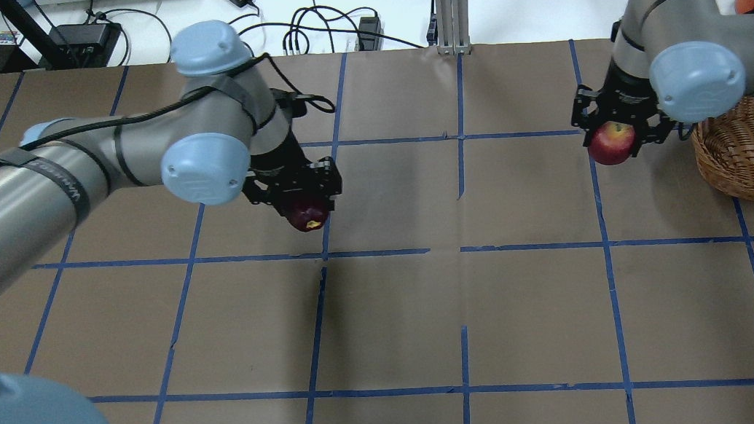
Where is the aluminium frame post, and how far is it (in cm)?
(454, 38), 103.0 cm
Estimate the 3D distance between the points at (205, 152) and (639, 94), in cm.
50.6
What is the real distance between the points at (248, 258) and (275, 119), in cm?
35.3
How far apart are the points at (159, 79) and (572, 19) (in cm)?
93.9
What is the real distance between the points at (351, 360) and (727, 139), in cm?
76.9
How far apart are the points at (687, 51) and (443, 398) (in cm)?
56.1
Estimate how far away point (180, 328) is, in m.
0.86
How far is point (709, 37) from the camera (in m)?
0.46
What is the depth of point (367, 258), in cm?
88.7
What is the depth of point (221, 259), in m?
0.90
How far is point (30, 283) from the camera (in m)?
0.91
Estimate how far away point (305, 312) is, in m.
0.85
